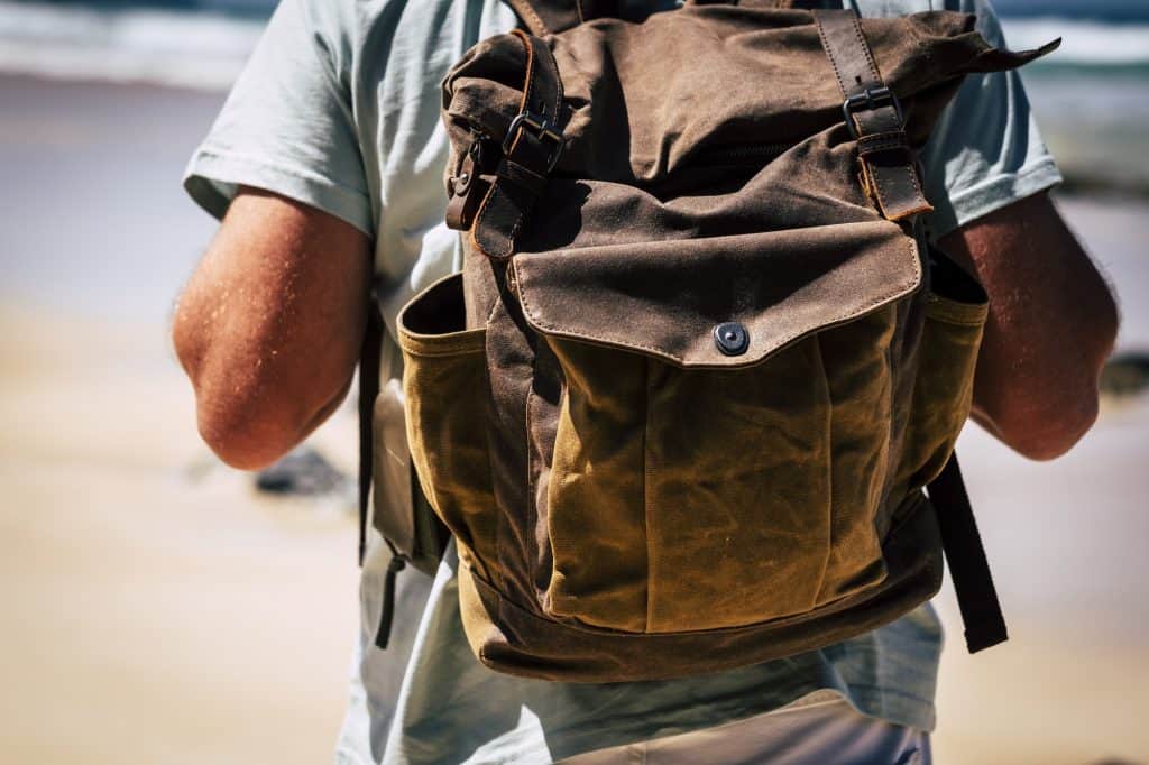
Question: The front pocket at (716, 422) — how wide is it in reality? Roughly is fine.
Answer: 0.23 m.

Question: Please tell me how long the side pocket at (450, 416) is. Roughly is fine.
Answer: 0.18 m.

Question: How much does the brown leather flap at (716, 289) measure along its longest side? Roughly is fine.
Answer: 0.23 m.

